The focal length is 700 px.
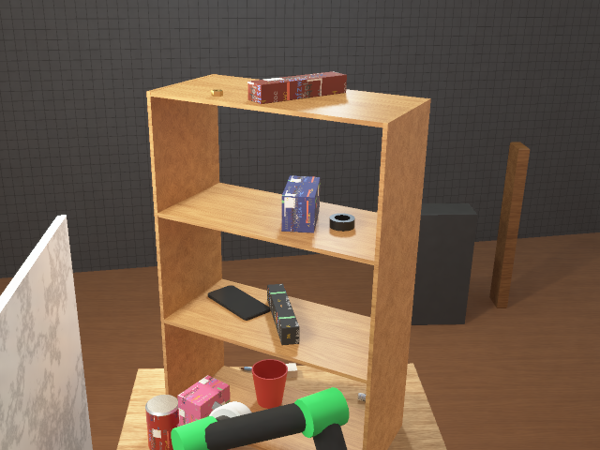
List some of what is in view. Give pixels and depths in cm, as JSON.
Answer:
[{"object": "box", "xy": [300, 204], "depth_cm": 135.7}]

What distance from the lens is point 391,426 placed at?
5.095 feet

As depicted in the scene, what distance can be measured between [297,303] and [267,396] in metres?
0.233

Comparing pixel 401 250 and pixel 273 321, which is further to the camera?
pixel 273 321

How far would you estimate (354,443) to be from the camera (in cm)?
156.4

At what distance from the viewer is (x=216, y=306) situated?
5.311 feet

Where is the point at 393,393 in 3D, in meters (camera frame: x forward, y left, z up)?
(1.515, -0.201, -0.363)

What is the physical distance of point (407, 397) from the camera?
174.0cm

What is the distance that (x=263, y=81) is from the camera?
1303 mm

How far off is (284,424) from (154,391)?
25.36 inches

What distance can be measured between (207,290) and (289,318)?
28.7 centimetres

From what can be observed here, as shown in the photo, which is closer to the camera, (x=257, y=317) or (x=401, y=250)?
(x=401, y=250)

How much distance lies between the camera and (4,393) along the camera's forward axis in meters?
1.254

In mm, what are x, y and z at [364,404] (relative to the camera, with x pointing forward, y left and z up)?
(1712, -156, -437)

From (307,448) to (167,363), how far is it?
36.8 cm

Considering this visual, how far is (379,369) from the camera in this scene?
4.546 feet

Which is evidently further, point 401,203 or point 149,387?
point 149,387

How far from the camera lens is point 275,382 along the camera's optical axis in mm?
1639
